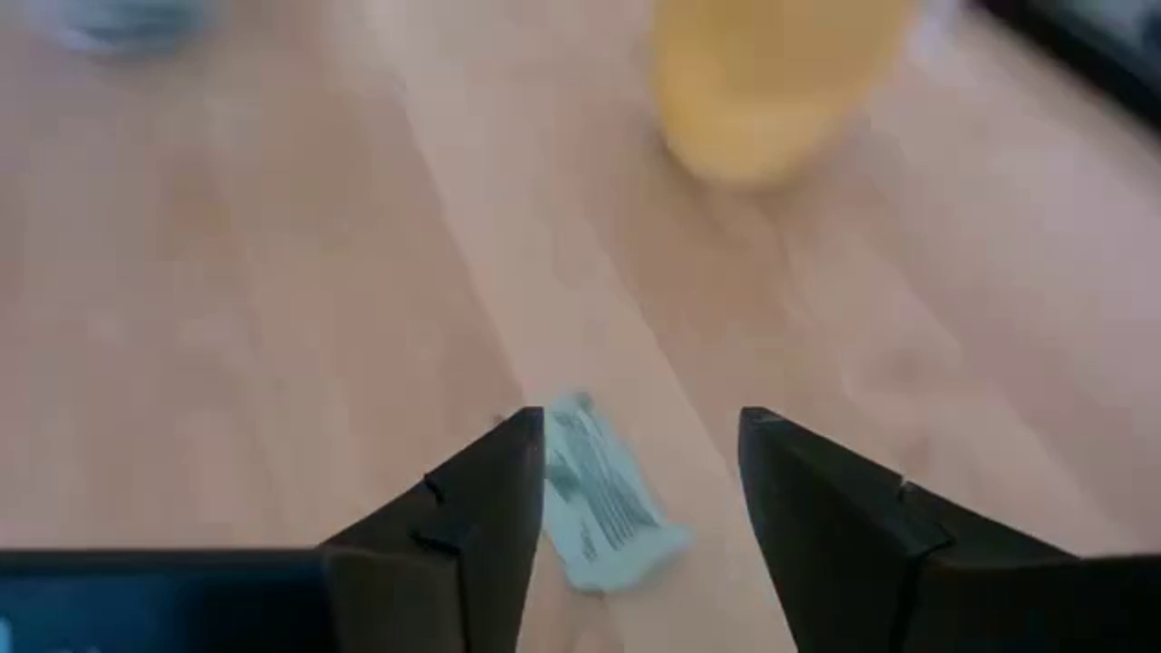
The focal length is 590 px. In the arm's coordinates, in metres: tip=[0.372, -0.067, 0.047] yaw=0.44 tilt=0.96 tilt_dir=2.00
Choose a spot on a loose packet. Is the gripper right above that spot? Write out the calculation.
Loose packet: pixel (599, 494)
Spot straight below the gripper: (620, 514)
Gap right in the image ≈ -0.005 m
Gap up in the image ≈ 0.005 m
Image right, in the arm's axes = (cos(yaw), sin(yaw)) = (cos(0.44), sin(0.44)) = (0.905, 0.426)
Image up, in the arm's axes = (-sin(yaw), cos(yaw)) = (-0.426, 0.905)
Move = gap right · image right + gap up · image up = -0.005 · (0.905, 0.426) + 0.005 · (-0.426, 0.905) = (-0.007, 0.002) m
Target = tip + move = (0.372, -0.067) + (-0.007, 0.002) = (0.365, -0.065) m
Distance to move = √((-0.007)² + 0.002²) = 0.007 m
Lined up (within 0.02 m)? 0.007 < 0.02, so yes
